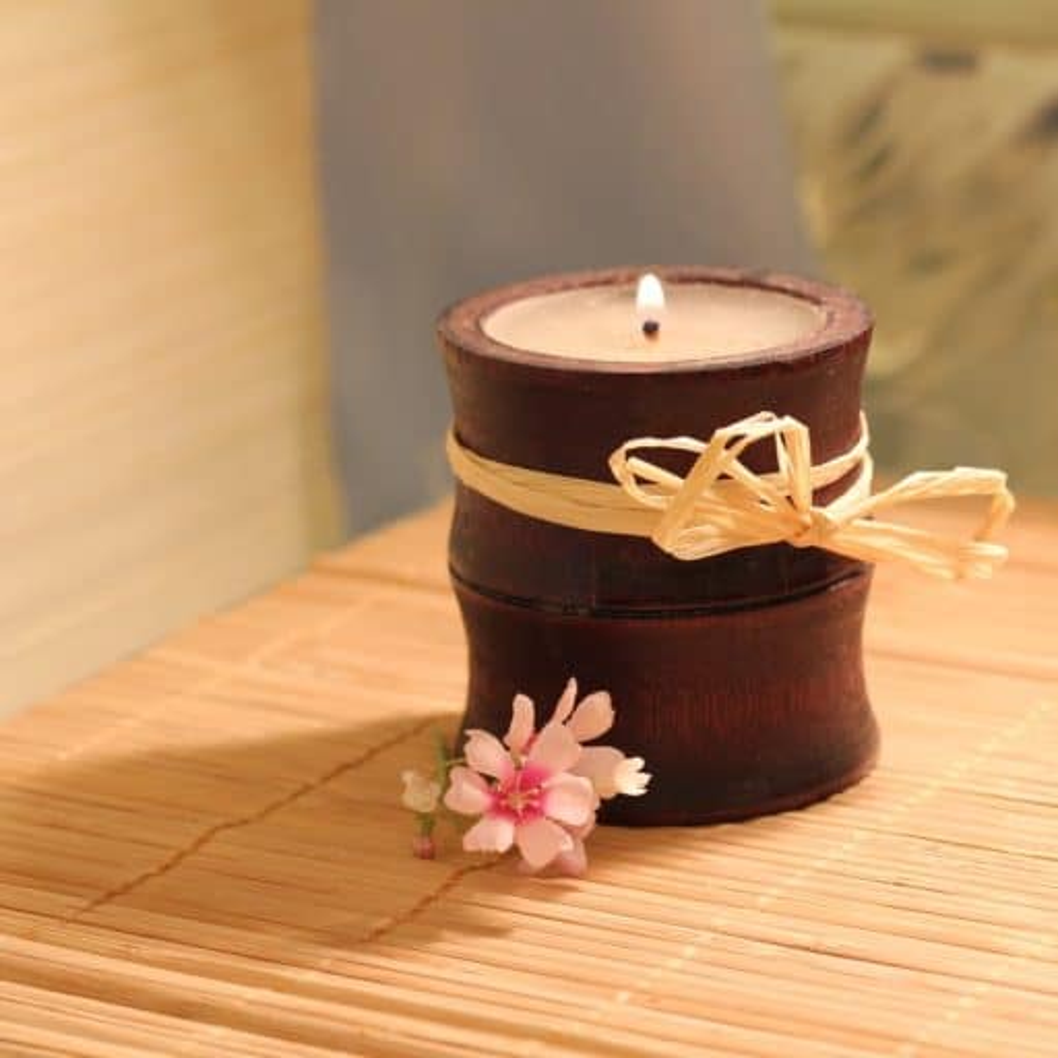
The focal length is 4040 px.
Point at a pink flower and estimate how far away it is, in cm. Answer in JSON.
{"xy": [525, 792], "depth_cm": 72.5}
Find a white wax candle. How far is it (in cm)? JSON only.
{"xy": [676, 323], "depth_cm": 75.9}
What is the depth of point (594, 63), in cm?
98.6
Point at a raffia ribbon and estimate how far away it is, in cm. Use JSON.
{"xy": [753, 499], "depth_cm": 71.9}
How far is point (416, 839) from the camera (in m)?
0.748
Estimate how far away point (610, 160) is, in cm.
99.5
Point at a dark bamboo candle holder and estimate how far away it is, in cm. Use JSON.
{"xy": [643, 608], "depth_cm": 73.0}
